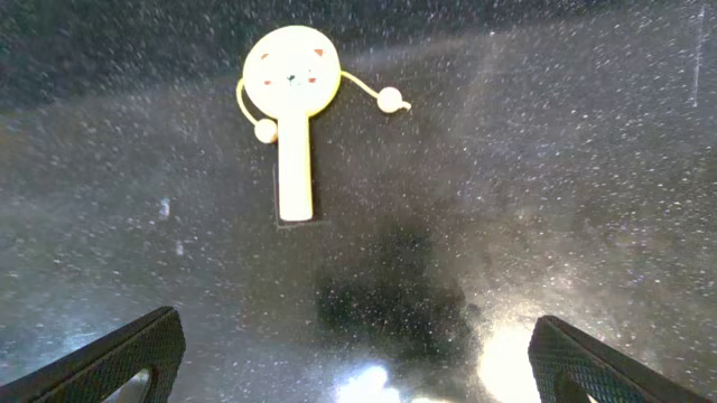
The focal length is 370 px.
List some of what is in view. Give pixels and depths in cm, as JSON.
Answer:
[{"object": "small yellow rattle drum", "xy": [294, 106], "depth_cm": 17.4}]

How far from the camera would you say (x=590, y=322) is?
0.525 ft

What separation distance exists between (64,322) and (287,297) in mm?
121

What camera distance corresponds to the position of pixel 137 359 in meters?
0.076

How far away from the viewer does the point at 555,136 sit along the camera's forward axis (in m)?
0.174

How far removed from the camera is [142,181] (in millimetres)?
197

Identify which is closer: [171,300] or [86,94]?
[171,300]

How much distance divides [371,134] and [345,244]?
5.6 centimetres

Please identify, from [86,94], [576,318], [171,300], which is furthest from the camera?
[86,94]

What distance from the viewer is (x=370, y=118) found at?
18.7 cm

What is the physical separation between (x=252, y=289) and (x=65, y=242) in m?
0.110

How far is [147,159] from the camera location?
0.652 ft

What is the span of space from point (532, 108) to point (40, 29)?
283 millimetres

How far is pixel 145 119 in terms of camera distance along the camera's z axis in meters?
0.203

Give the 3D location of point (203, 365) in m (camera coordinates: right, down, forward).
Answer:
(-0.075, 0.078, 0.178)

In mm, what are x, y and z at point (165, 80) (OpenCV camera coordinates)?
(-107, -70, 204)

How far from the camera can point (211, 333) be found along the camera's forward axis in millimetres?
180

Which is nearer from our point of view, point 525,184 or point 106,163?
point 525,184
